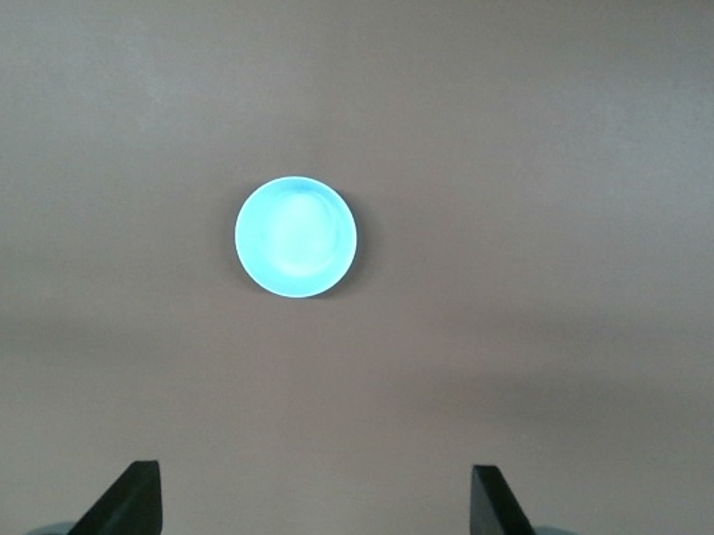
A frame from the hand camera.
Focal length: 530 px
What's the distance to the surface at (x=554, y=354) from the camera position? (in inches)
about 22.9 inches
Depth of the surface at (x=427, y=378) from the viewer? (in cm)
about 58.8 centimeters
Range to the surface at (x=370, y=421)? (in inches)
about 23.5 inches
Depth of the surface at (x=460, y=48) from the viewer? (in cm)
about 53.0 centimeters
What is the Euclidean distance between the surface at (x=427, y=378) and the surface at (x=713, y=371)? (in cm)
about 31.9 centimeters
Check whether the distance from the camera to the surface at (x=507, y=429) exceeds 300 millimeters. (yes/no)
yes
